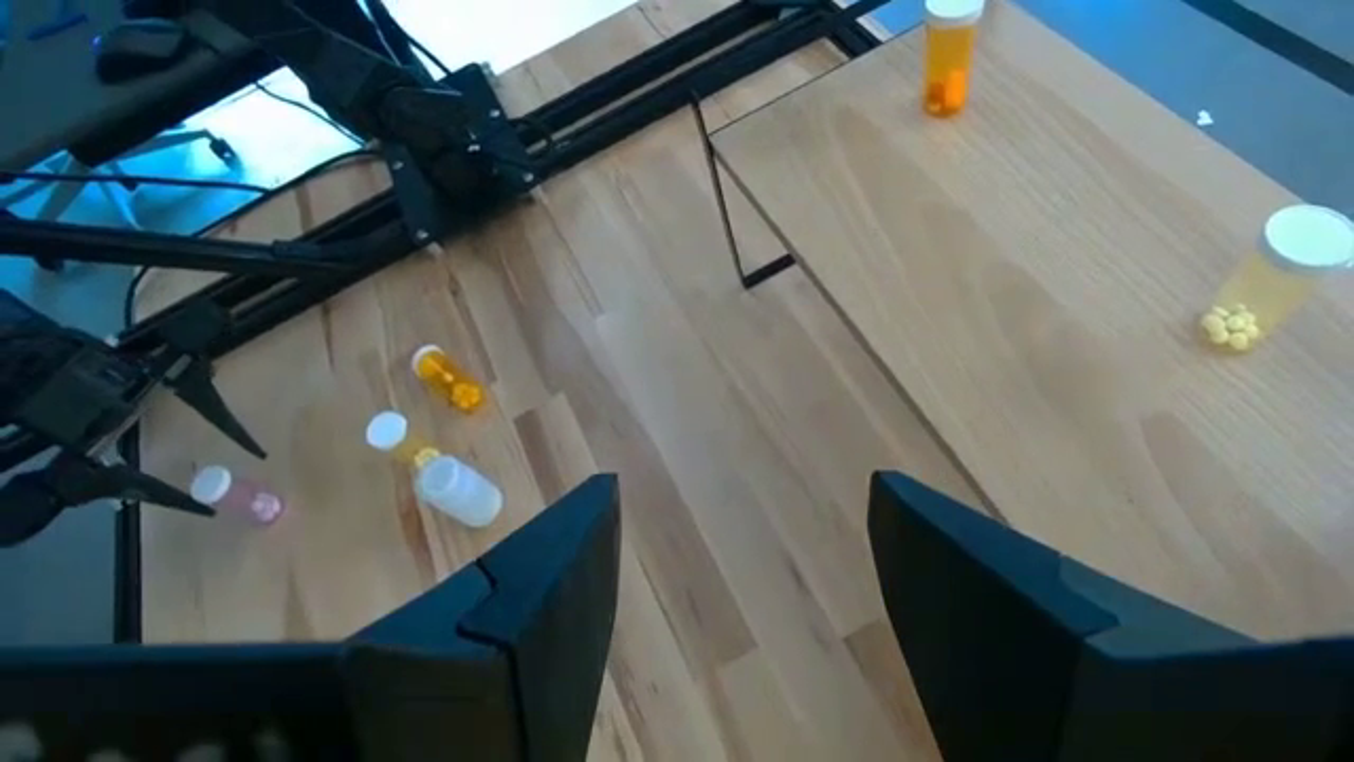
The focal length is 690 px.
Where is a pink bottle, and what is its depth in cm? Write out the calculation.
Pixel: (218, 490)
Edge pixels: (195, 476), (278, 518)
Span in pixels = sqrt((278 - 195)^2 + (518 - 476)^2) = 93 px
True span: about 6.7 cm
Depth = focal length * true span / span in pixels = 690 * 6.7 / 93 = 49.7 cm
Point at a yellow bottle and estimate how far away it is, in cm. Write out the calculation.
Pixel: (453, 384)
Edge pixels: (415, 352), (480, 407)
Span in pixels = sqrt((480 - 415)^2 + (407 - 352)^2) = 85 px
True span: about 6.8 cm
Depth = focal length * true span / span in pixels = 690 * 6.8 / 85 = 55.2 cm
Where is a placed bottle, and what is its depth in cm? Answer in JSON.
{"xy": [953, 60], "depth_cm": 34.8}
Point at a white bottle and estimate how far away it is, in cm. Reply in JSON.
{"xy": [453, 487], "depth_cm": 44.0}
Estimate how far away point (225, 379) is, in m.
0.612
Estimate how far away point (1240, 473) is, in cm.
25.8
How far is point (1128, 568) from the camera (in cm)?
25.1
